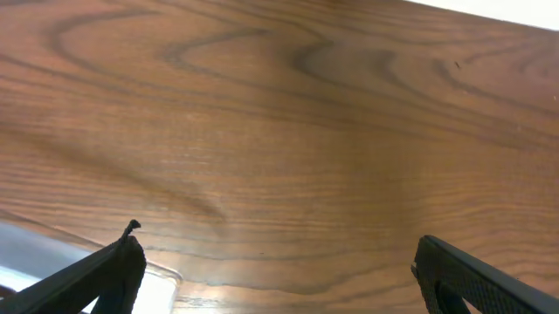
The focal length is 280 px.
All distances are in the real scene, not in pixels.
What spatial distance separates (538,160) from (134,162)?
18.40 inches

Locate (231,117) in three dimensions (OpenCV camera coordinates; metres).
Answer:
(-0.046, -0.039, 0.291)

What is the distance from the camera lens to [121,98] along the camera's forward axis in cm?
27.5

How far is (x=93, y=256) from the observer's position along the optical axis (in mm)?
75

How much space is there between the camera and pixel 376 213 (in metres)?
0.311

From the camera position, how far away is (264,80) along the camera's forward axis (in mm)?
298

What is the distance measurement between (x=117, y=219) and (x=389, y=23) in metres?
0.359

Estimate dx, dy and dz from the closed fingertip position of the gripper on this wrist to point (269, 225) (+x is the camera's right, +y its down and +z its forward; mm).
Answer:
(-8, 37, 197)

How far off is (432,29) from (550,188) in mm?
246

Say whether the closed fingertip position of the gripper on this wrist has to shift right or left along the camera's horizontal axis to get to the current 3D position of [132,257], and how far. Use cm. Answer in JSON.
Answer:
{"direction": "left", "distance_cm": 4.6}

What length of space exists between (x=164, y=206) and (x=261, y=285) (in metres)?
0.126

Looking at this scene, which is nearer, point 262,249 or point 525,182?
point 262,249

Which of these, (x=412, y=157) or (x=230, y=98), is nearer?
(x=230, y=98)

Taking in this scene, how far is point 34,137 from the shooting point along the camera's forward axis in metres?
0.261

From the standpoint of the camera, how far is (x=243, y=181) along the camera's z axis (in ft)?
0.951

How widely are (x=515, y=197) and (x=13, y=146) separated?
1.775 feet

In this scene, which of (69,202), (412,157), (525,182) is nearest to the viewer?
(69,202)

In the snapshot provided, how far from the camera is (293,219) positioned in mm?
296

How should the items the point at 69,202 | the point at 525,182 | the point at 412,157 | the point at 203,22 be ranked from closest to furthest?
the point at 69,202, the point at 203,22, the point at 412,157, the point at 525,182

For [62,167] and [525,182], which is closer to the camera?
[62,167]

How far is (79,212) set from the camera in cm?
26.4

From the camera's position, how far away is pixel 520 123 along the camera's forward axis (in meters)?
0.346

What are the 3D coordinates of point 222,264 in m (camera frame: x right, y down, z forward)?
(-0.055, 0.109, 0.283)

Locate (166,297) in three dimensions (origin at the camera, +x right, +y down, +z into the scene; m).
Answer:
(-0.107, 0.138, 0.273)

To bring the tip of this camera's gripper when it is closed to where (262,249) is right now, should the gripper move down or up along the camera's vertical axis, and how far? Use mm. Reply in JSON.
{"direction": "down", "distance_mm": 62}

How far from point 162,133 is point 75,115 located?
8.2 centimetres

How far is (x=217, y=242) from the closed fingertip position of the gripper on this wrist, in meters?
0.204
